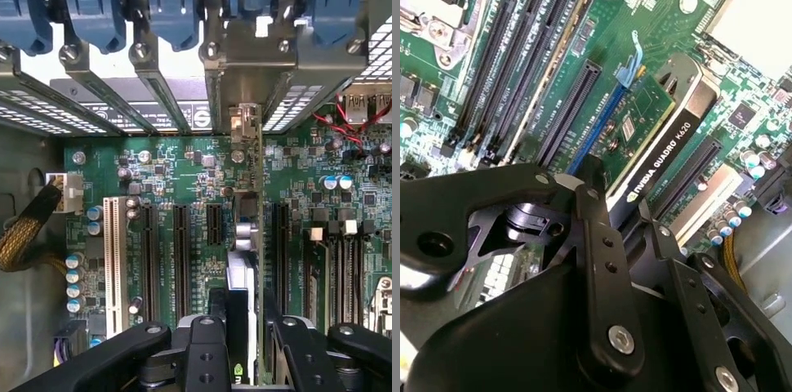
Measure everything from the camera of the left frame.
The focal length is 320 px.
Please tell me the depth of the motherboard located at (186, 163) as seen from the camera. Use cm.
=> I'd estimate 20.3 centimetres.
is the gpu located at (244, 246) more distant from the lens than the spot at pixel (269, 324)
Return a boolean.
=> True
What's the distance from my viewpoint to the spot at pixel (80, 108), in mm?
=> About 140 millimetres from the camera.
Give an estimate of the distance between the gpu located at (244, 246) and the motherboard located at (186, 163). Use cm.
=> Approximately 7.1 centimetres.
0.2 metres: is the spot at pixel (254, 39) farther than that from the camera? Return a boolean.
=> False
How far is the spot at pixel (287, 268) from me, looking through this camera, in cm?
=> The spot at pixel (287, 268) sits about 19.7 centimetres away.
